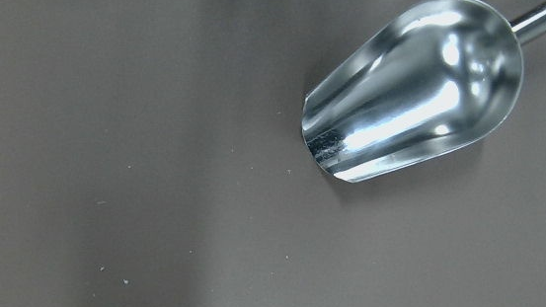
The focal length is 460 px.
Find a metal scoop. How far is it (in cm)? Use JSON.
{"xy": [418, 88], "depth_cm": 31.1}
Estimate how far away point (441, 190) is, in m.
0.341
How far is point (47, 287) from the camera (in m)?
0.331
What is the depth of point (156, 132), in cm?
32.9
